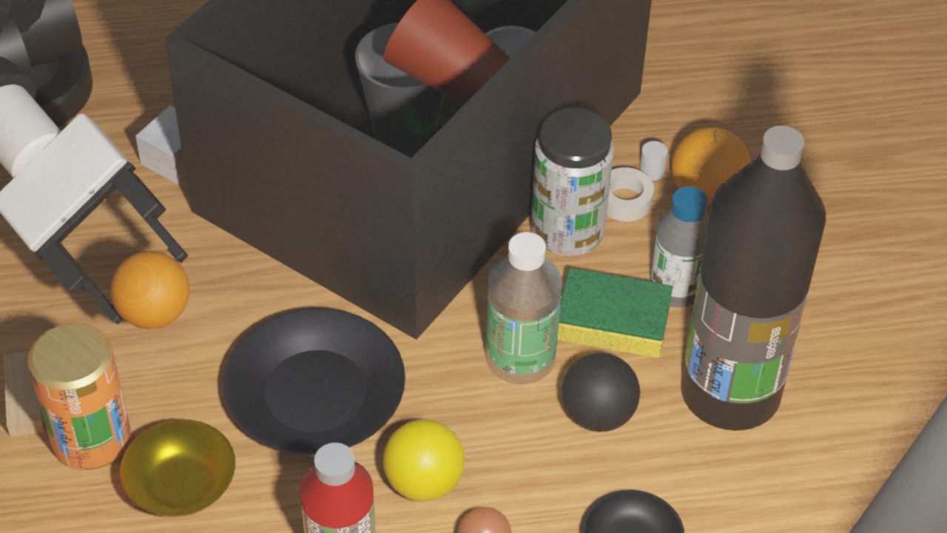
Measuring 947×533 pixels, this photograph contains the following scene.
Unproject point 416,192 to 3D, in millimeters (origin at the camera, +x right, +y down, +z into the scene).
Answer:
(-45, -60, 1449)

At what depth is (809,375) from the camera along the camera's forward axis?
157.6 cm

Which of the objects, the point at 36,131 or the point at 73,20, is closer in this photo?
the point at 36,131

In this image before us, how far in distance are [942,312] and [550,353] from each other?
1.200ft

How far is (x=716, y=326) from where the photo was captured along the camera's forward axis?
1.447 metres

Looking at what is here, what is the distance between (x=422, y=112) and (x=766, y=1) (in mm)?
422

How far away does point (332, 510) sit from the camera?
4.485ft

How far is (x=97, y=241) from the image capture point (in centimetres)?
166.2

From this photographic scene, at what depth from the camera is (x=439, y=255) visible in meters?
1.550

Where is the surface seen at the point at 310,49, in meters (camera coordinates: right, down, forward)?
(-0.155, -0.206, 1.716)

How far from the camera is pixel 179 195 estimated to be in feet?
5.576

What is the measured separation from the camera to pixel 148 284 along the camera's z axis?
1477 mm

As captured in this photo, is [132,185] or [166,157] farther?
[166,157]

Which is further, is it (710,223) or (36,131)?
(36,131)

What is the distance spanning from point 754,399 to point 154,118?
2.157 feet

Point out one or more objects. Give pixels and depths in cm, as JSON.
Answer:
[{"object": "sponge", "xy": [614, 312], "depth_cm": 157.8}, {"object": "cap", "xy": [653, 160], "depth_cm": 170.0}]

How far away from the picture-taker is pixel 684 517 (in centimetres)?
148.1

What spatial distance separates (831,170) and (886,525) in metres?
0.687
